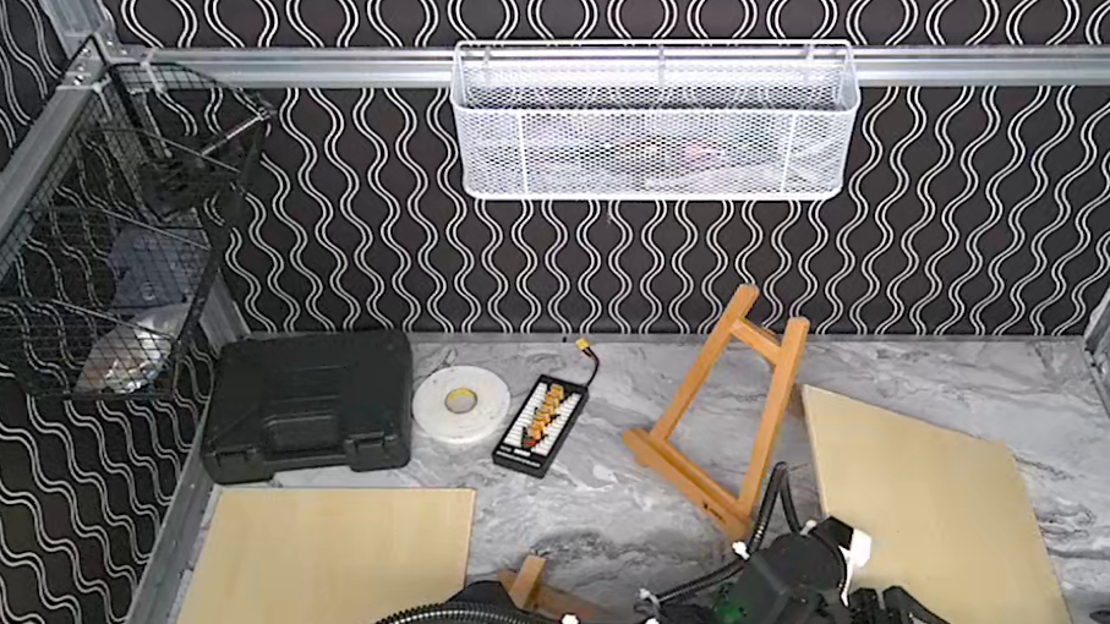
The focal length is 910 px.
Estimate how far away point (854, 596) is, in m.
0.78
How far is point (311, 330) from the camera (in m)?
1.26
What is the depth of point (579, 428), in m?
1.14
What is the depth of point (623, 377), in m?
1.19
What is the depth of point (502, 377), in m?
1.18
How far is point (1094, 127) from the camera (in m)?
1.03
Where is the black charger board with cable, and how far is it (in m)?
(530, 443), 1.101 m
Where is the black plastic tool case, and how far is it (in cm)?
(282, 405), 108.2 cm
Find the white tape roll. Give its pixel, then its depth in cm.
(460, 408), 114.9 cm
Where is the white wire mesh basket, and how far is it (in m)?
(616, 113), 0.611 m
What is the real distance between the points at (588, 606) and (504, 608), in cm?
42.6
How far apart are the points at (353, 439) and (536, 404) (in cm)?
22.5
